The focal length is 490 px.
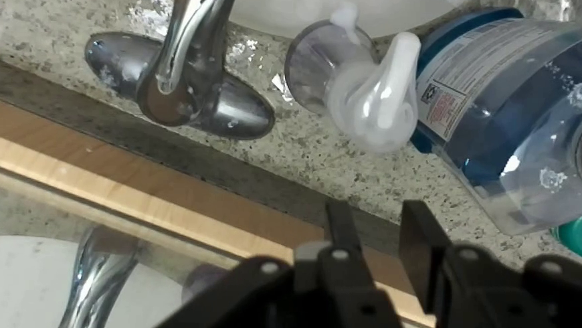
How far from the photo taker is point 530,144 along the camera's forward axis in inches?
9.26

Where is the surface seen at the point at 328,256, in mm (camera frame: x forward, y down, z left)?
(127, 24, -10)

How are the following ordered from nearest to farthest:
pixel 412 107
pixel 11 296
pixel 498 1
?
pixel 412 107
pixel 498 1
pixel 11 296

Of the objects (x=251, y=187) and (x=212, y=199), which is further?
(x=251, y=187)

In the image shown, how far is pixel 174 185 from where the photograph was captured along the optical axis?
1.068 ft

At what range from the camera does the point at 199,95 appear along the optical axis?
334 mm

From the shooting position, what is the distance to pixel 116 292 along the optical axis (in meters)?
0.385

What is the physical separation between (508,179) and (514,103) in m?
0.037

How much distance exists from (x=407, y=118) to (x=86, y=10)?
0.928ft

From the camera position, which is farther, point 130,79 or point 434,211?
point 434,211

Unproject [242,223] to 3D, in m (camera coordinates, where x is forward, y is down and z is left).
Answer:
(0.317, 0.039, 0.032)

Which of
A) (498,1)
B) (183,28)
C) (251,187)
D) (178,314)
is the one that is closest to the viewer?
(178,314)

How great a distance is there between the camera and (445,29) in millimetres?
385

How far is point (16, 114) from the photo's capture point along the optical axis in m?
0.318

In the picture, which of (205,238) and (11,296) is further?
(11,296)

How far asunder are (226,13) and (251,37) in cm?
7.3

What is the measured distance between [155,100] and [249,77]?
0.118 meters

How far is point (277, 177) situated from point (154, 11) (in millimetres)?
169

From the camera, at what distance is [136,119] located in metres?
0.407

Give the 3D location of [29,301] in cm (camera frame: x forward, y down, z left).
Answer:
(46.4, 13.2, 25.2)

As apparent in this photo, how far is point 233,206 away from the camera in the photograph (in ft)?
1.104

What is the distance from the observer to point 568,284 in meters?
0.114

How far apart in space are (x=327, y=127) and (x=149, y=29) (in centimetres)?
16.7
